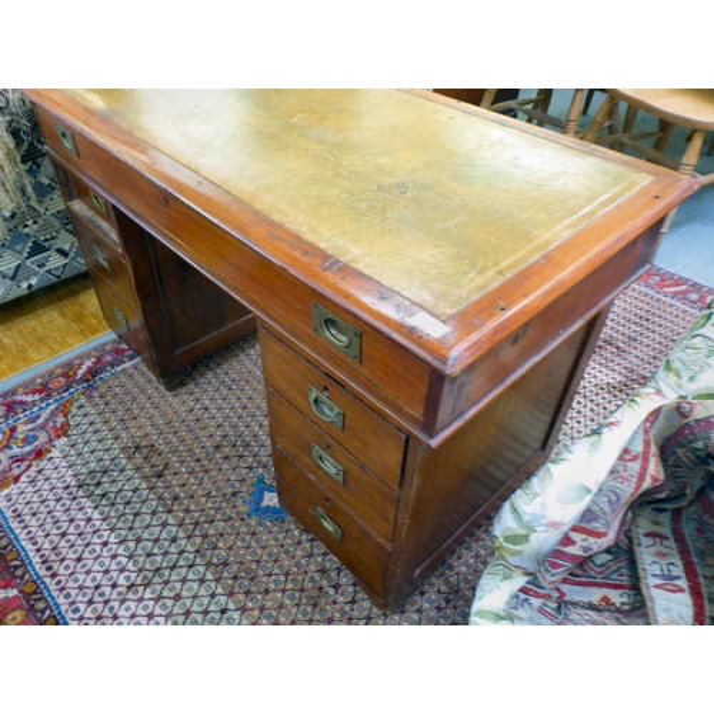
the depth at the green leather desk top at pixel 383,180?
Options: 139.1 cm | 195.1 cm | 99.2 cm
139.1 cm

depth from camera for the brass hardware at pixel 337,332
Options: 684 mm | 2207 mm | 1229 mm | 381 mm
1229 mm

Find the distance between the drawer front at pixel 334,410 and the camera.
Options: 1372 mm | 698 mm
1372 mm

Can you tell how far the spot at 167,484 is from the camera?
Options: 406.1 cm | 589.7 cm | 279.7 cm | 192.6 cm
192.6 cm

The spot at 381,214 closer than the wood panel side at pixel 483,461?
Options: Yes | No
Yes

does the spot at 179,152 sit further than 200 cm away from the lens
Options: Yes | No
No

